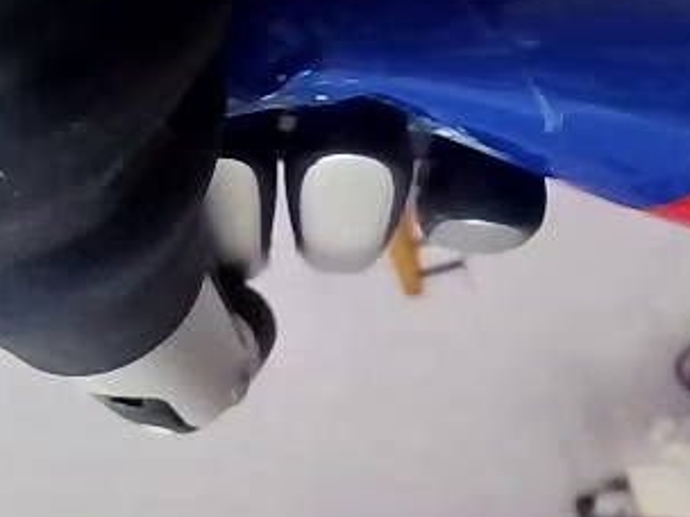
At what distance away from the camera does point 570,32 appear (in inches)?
3.25

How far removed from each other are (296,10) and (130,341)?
1.75 inches

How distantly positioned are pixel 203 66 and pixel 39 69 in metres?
0.018

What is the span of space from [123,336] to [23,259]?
0.059ft

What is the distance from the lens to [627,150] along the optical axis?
0.087 meters

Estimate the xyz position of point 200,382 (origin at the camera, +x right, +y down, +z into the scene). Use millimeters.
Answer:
(-23, 19, 105)

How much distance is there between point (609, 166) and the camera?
0.292ft

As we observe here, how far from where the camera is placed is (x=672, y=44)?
82 mm

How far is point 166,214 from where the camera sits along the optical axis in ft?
0.225

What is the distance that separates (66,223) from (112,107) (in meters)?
0.012

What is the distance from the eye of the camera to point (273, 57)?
3.36 inches

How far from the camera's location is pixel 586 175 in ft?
0.300

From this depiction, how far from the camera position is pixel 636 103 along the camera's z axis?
0.083m

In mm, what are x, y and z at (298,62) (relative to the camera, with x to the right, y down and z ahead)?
(-6, -24, 86)

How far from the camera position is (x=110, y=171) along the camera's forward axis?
2.37 inches

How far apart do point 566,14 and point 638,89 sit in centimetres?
1.2

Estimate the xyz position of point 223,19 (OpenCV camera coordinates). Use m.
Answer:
(-0.011, -0.022, 0.064)
